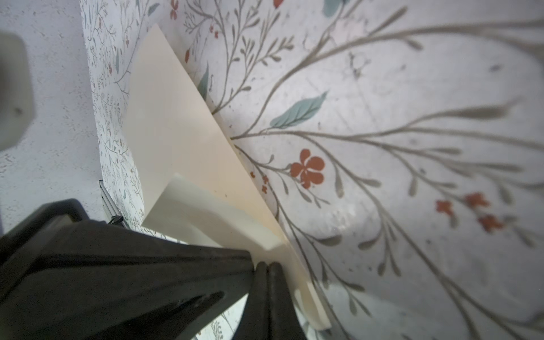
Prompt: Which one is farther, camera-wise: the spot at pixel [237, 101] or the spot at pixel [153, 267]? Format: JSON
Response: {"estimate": "spot at pixel [237, 101]"}

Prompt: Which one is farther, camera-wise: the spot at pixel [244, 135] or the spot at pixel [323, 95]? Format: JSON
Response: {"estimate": "spot at pixel [244, 135]"}

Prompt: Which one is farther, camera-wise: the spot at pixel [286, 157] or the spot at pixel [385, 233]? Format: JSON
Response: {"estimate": "spot at pixel [286, 157]"}

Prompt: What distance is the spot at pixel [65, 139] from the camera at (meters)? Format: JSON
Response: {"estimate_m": 0.483}

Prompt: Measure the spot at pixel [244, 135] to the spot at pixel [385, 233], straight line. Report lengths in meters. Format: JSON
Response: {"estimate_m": 0.074}

